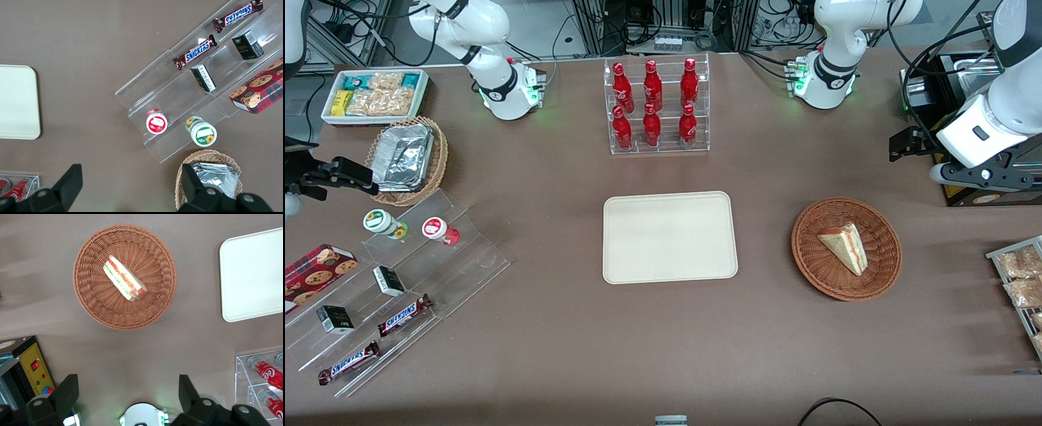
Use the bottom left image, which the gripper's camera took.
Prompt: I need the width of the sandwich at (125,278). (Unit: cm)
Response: 5.4 centimeters

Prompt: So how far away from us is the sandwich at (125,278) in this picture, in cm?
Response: 43.7 centimeters

